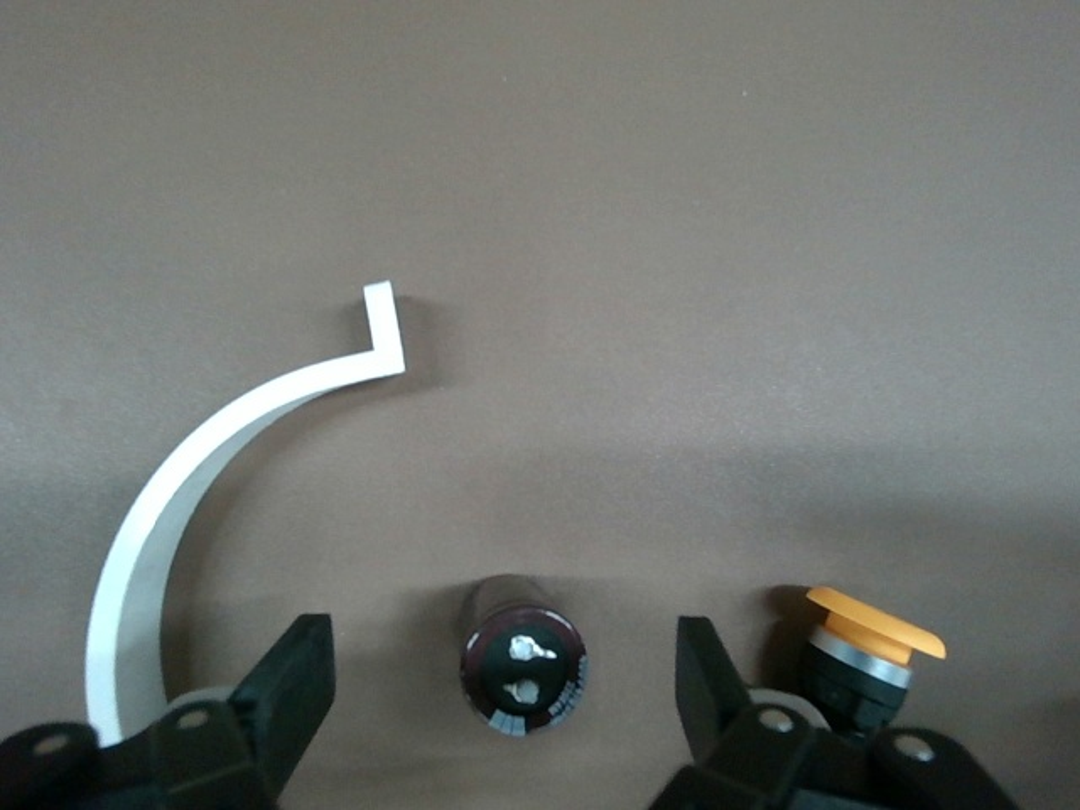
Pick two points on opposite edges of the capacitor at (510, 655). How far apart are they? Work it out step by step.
True size ≈ 2.9 cm
Edge pixels: (461, 655), (586, 655)
Apparent size = 586 − 461 = 125 px
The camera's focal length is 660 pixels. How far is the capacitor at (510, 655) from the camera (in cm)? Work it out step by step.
Distance = focal length × true size ÷ apparent size = 660 × 2.9 ÷ 125 = 15.3 cm
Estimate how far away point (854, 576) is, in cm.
21.0
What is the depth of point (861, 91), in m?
0.226
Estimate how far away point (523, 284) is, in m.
0.203
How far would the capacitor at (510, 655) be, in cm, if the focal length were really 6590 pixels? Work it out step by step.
Distance = focal length × true size ÷ apparent size = 6590 × 2.9 ÷ 125 = 152.9 cm
